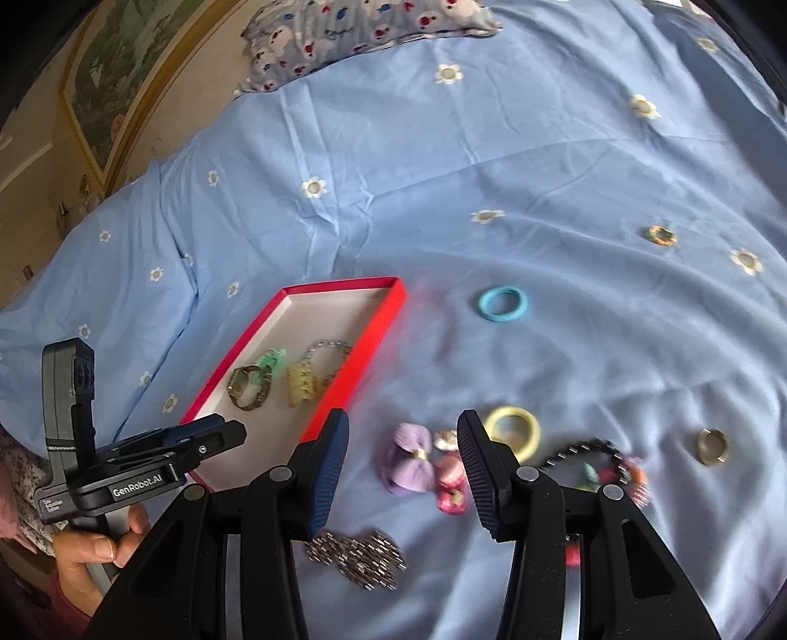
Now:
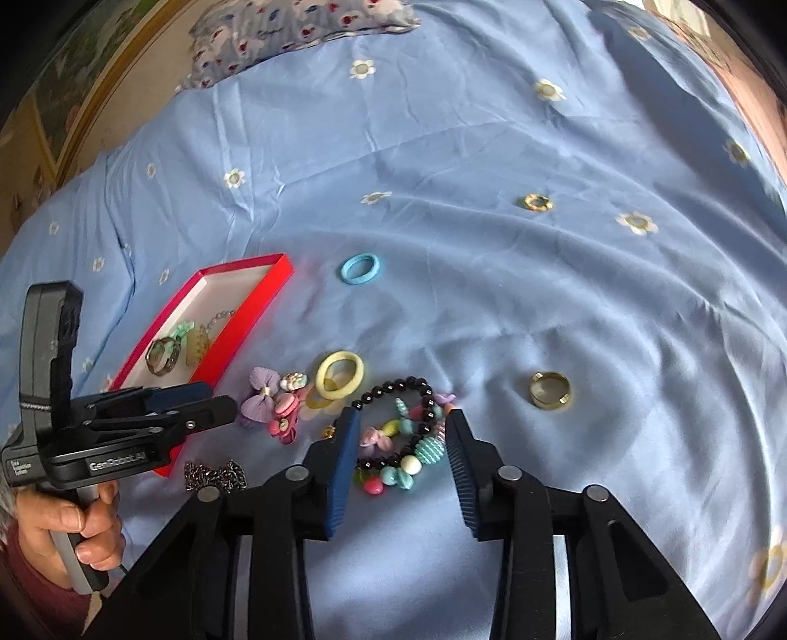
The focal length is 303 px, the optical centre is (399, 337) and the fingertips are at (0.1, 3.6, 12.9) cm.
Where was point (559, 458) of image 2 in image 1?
[723, 513]
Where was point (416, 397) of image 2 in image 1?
[605, 461]
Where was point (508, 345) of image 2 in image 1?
[675, 401]
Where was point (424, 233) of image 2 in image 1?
[566, 266]
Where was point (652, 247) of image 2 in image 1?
[764, 291]
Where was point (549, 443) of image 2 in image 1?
[715, 499]
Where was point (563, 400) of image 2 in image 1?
[722, 456]
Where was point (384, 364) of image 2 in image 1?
[561, 422]
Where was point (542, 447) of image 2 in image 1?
[711, 503]
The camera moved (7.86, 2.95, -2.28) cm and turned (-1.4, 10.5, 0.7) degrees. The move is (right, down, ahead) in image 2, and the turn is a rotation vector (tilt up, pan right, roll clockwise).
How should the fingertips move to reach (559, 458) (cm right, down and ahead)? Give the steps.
Same point in image 1: (723, 513)
Lens distortion: too large to triangulate
Depth ≈ 11.6 cm
Right of the camera ≈ 7.3 cm
Down from the camera ≈ 5.5 cm
Offset = (right, down, depth) − fingertips = (7.3, 5.5, 11.6) − (0.1, 3.6, 12.9) = (7.2, 1.9, -1.3) cm
Is that point where the fingertips would close? no
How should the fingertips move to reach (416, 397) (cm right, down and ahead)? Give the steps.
Same point in image 1: (605, 461)
Lens distortion: too large to triangulate
Depth ≈ 17.2 cm
Right of the camera = (x − centre x) × depth / focal length = (416 − 399) × 17.2 / 303 = 1.0 cm
Down from the camera = (y − centre y) × depth / focal length = (397 − 337) × 17.2 / 303 = 3.4 cm
Offset = (right, down, depth) − fingertips = (1.0, 3.4, 17.2) − (0.1, 3.6, 12.9) = (0.9, -0.2, 4.3) cm
Is that point where the fingertips would close? no
